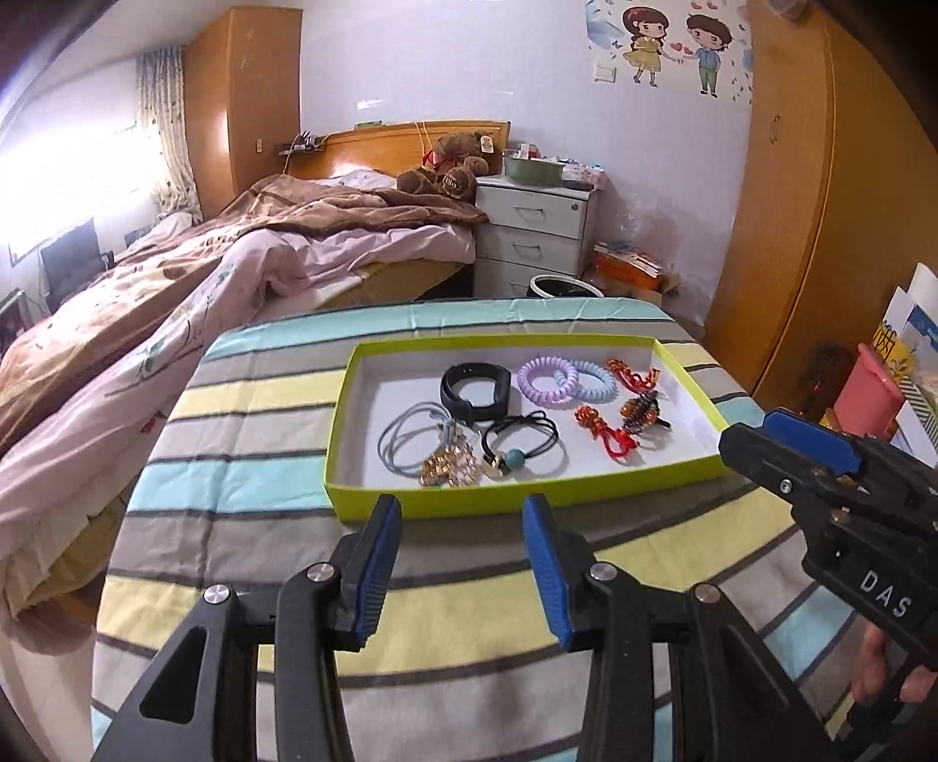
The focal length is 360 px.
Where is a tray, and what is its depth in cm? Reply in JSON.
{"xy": [388, 377], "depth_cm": 30.3}
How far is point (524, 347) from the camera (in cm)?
30.9
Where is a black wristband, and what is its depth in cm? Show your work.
Location: (464, 411)
Edge pixels: (440, 394), (508, 394)
Size in pixels = 508 - 440 = 68 px
Actual size ≈ 4.9 cm
Distance from the camera = focal length * actual size / size in pixels = 360 * 4.9 / 68 = 25.9 cm
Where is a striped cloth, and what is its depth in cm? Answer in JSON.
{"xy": [464, 673], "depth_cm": 13.8}
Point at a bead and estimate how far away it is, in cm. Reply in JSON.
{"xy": [513, 459], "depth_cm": 22.1}
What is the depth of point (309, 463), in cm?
23.0
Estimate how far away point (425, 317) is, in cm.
38.0
